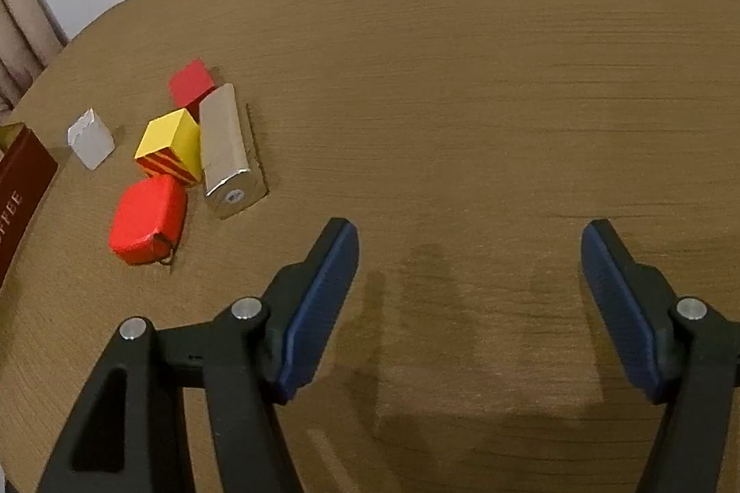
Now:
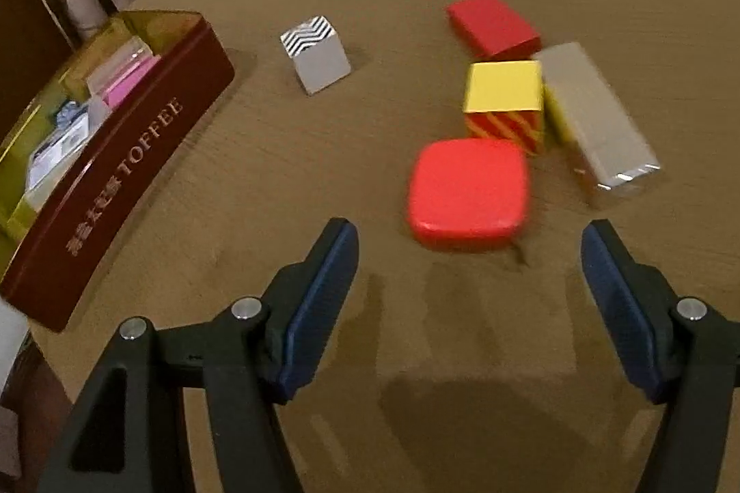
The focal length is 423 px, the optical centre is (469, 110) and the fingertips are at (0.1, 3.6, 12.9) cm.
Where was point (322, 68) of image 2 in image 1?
[94, 149]
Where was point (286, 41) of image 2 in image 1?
[69, 134]
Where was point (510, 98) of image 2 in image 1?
[160, 141]
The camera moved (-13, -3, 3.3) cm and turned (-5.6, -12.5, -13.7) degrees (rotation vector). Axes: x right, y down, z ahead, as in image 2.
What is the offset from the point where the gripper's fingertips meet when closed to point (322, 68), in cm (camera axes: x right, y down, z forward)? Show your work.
Match in image 1: (94, 149)
Lens distortion: too large to triangulate
Depth by eye ≈ 22.6 cm
Right of the camera ≈ -8.2 cm
Down from the camera ≈ -2.3 cm
Offset = (right, down, depth) − fingertips = (-8.2, -2.3, 22.6) − (0.1, 3.6, 12.9) = (-8.3, -5.9, 9.7) cm
Would closing now pinch that exact spot? no
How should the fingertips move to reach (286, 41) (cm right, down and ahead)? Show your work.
Match in image 1: (69, 134)
Lens distortion: too large to triangulate
Depth by eye ≈ 22.9 cm
Right of the camera ≈ -10.7 cm
Down from the camera ≈ -4.0 cm
Offset = (right, down, depth) − fingertips = (-10.7, -4.0, 22.9) − (0.1, 3.6, 12.9) = (-10.8, -7.6, 10.0) cm
Would closing now pinch that exact spot? no
